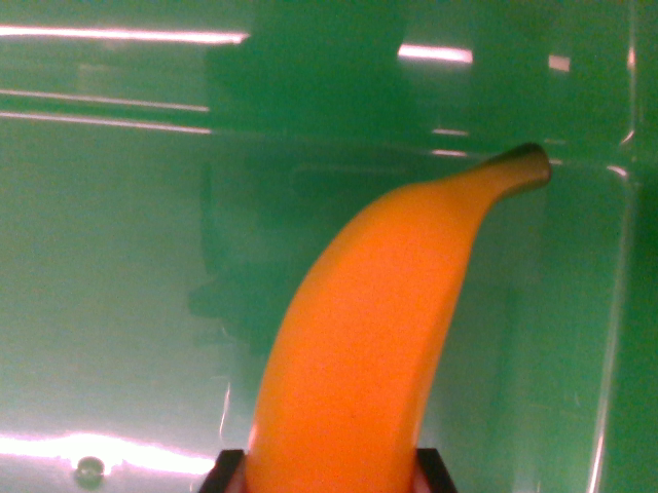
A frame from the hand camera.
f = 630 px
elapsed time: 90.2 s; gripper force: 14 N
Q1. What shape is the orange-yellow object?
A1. It is long and curved, narrowing to a stem at one end.

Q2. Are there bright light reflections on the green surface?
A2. Yes, bright streaks of light are reflected on it.

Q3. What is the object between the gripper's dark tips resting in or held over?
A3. The banana is in or just above a shiny green container.

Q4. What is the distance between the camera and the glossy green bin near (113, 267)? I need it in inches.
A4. 7.9

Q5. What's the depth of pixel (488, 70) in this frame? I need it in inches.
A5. 7.8

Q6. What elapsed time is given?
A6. The elapsed time is 90.2 s.

